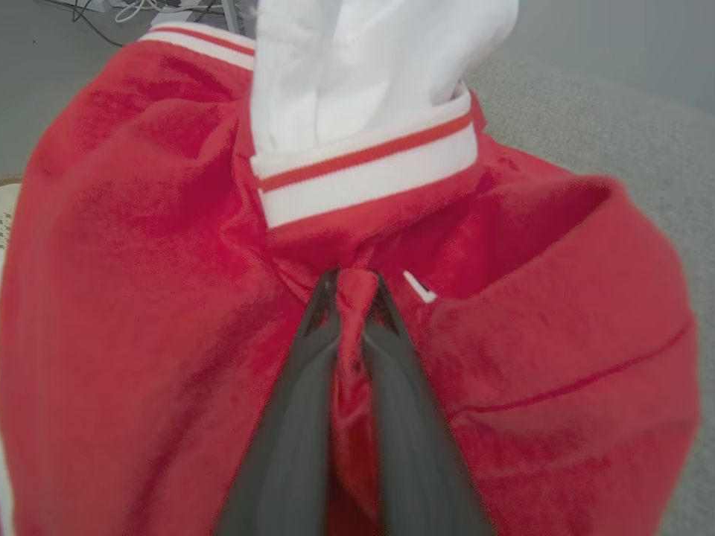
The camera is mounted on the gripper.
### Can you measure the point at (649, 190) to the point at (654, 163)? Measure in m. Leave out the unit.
0.024

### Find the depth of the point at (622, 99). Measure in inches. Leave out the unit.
8.7

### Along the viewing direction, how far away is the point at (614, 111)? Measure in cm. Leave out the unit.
21.4

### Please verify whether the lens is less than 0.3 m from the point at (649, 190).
Yep.

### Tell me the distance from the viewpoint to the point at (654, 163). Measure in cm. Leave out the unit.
18.5

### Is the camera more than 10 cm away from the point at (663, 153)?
Yep.

